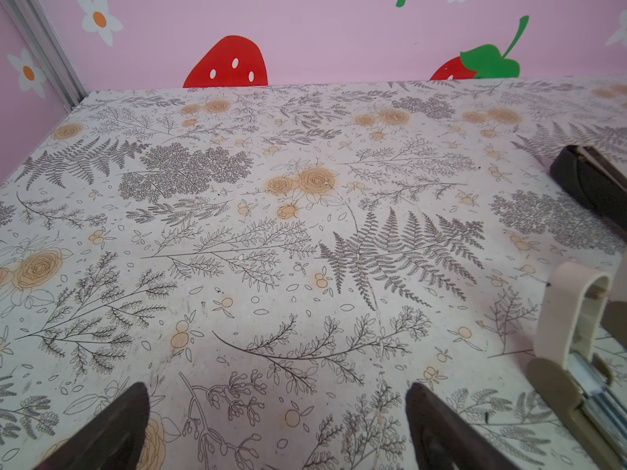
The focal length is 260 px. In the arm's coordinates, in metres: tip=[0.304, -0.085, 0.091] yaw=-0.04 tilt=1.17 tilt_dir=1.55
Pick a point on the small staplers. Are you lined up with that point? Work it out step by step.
Small staplers: at (573, 346)
Where the gripper would land if lowered vertically: (282, 433)
Gap right in the image ≈ 0.167 m
Gap up in the image ≈ 0.034 m
Image right, in the arm's axes = (cos(yaw), sin(yaw)) = (cos(-0.04), sin(-0.04)) = (0.999, -0.040)
Image up, in the arm's axes = (-sin(yaw), cos(yaw)) = (0.040, 0.999)
Move = gap right × image right + gap up × image up = 0.167 × (0.999, -0.040) + 0.034 × (0.040, 0.999) = (0.168, 0.027) m
Goal = tip + move = (0.304, -0.085) + (0.168, 0.027) = (0.472, -0.058) m
Distance to move = √(0.168² + 0.027²) = 0.170 m
Lined up (within 0.02 m)? 0.170 ≥ 0.02, so no
